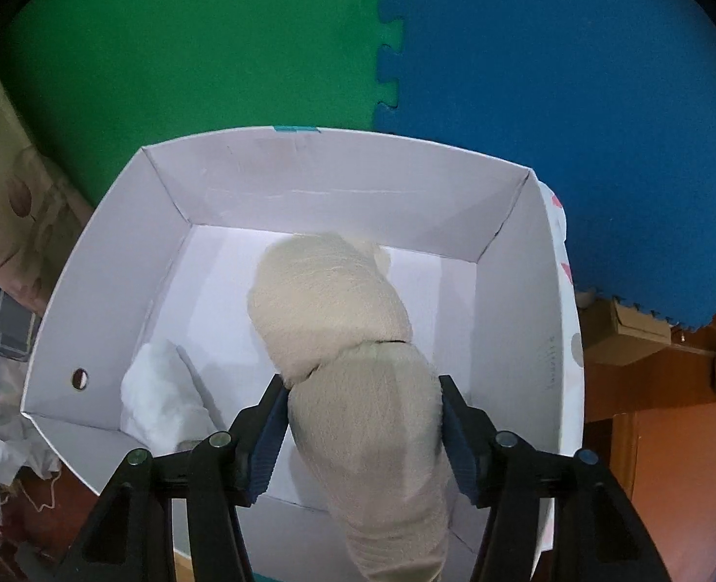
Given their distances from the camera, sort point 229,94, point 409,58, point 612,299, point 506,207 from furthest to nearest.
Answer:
point 612,299, point 229,94, point 409,58, point 506,207

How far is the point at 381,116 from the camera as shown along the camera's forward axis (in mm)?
320

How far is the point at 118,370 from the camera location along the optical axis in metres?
0.20

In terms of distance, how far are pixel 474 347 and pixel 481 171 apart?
0.13 meters

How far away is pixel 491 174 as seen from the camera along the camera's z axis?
173 mm

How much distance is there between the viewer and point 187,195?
238mm

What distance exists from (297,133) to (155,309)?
0.665 feet

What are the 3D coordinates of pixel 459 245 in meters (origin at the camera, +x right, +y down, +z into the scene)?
(0.086, -0.039, 0.243)

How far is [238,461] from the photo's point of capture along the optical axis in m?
0.06

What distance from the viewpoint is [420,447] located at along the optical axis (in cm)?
8.3

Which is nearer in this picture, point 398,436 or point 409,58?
point 398,436

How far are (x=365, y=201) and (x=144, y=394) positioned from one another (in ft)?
0.71

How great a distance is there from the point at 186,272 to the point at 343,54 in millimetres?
283

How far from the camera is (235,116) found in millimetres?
335

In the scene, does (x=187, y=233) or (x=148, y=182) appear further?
(x=187, y=233)

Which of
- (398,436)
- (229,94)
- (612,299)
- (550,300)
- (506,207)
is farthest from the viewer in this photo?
(612,299)

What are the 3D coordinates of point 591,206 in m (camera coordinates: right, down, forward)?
(0.347, -0.130, 0.334)

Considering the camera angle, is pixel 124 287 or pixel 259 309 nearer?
pixel 259 309

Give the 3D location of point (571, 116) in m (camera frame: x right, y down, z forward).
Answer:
(0.246, -0.207, 0.239)

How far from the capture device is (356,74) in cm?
27.5

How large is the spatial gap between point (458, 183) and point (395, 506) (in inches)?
7.44

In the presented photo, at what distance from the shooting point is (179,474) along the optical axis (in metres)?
0.06

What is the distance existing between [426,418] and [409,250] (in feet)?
0.64
